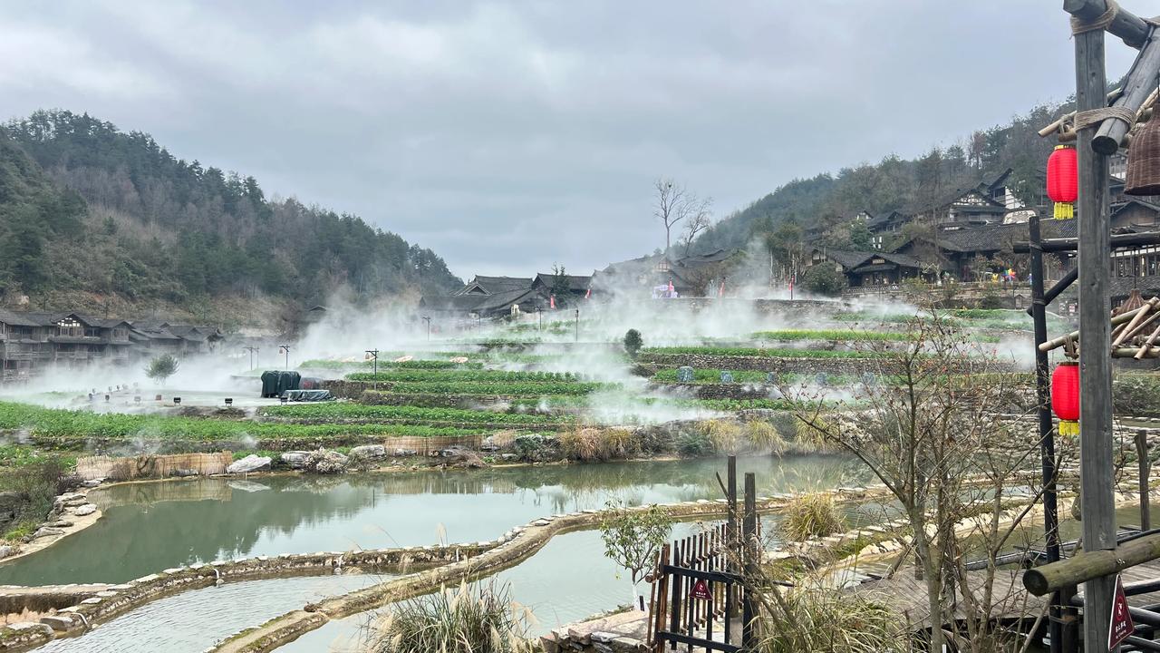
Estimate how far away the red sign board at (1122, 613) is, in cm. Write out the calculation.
Opposite edges: (1119, 576), (1110, 652)
True size ≈ 40.5 cm
Size in the image = √((1119 - 1110)² + (652 - 576)²) = 77 px
Focal length ≈ 750 px
Depth = focal length × true size / size in the image = 750 × 40.5 / 77 = 394.5 cm
